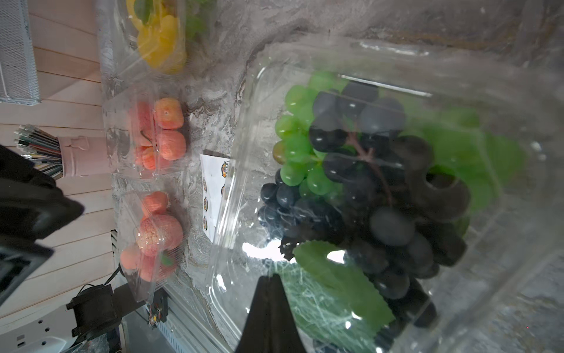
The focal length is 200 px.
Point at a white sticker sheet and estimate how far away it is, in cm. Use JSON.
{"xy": [213, 189], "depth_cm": 29.1}
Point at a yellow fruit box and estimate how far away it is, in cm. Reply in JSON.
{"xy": [159, 36], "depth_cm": 24.7}
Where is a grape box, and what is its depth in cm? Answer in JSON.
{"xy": [366, 183], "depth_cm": 9.7}
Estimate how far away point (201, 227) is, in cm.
32.9
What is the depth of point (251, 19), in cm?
21.6
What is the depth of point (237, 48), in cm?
23.3
